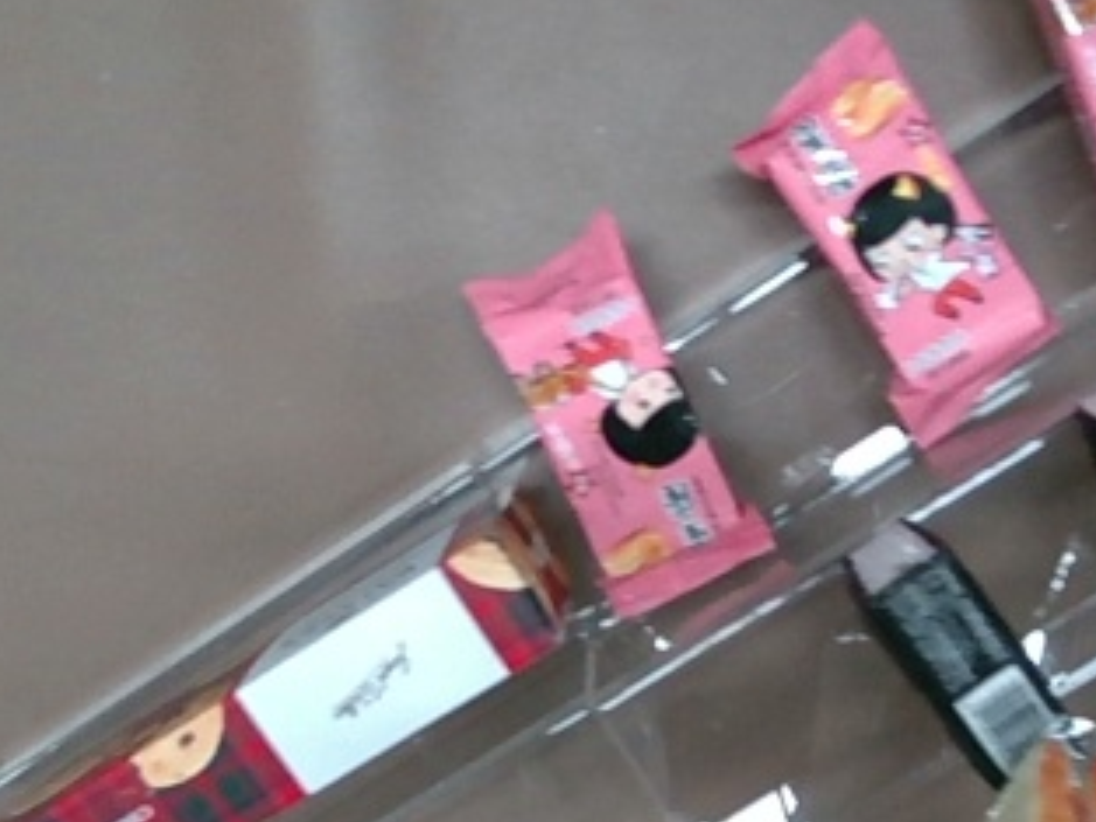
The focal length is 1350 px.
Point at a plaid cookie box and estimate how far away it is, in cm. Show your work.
Pixel: (470, 606)
Opposite edges: (190, 699), (264, 821)
Span in the image = sqrt((264 - 190)**2 + (821 - 699)**2) = 143 px
Physical span ~ 4.4 cm
Depth = focal length * physical span / span in the image = 1350 * 4.4 / 143 = 41.5 cm
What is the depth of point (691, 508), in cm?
43.9
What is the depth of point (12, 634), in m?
0.522
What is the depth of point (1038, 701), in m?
0.369
